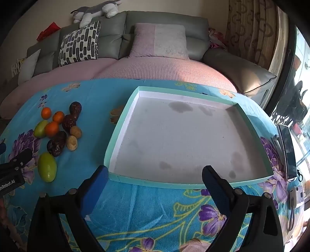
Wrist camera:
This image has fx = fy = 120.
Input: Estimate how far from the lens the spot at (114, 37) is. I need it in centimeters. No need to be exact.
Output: 74
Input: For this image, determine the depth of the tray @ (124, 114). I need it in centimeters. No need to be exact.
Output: 21
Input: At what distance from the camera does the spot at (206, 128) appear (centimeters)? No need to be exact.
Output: 24
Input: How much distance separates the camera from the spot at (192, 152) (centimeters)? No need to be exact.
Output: 20
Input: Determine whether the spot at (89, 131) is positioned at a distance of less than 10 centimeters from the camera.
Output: No.
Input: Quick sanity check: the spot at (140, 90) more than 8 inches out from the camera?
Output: Yes.
